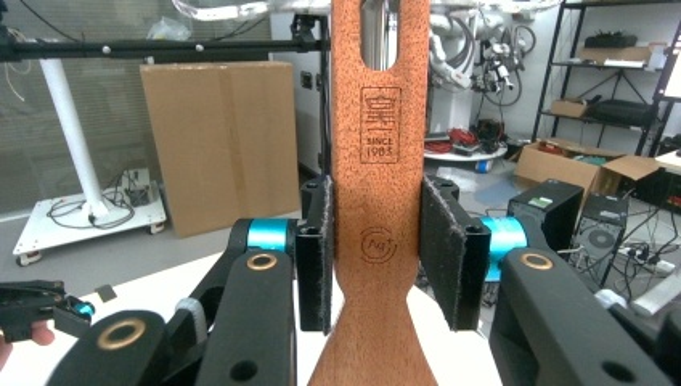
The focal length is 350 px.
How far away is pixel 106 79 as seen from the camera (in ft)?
7.089

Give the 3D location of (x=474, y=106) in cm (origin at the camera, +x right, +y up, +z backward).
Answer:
(125.0, 79.4, -323.7)

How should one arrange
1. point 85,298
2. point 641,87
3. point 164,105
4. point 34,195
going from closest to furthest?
point 85,298
point 164,105
point 34,195
point 641,87

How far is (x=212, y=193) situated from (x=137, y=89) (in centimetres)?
96.8

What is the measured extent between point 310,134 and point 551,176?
5.361 feet

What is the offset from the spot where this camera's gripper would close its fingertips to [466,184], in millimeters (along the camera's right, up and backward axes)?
(940, 69, -2506)

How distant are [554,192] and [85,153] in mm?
2361

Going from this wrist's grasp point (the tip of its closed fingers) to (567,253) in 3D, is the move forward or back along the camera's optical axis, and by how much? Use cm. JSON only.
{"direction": "forward", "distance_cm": 133.0}

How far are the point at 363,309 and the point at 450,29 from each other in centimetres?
305.7

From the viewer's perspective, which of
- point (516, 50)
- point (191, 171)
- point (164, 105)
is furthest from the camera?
point (516, 50)

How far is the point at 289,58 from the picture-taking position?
2408mm

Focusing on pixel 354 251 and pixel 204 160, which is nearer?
pixel 354 251

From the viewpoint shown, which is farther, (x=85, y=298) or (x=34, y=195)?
(x=34, y=195)

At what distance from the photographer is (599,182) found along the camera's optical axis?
2075 millimetres

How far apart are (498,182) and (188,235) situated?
219.5 cm

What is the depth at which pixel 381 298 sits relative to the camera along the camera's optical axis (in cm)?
8.9

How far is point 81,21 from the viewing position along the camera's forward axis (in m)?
2.020

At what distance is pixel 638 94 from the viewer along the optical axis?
2.511m

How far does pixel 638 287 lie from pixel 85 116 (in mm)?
3092

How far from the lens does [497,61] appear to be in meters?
2.777

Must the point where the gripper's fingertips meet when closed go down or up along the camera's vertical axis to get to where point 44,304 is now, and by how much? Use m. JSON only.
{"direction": "down", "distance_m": 0.094}

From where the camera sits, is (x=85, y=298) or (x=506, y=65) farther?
(x=506, y=65)

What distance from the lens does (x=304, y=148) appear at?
257.0cm

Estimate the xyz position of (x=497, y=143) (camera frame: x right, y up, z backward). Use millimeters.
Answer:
(1361, 420, -3019)

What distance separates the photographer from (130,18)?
2.139m

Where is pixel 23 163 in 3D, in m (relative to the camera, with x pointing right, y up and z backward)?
(-1.931, 0.178, -2.114)

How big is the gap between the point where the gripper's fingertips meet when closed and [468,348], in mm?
425
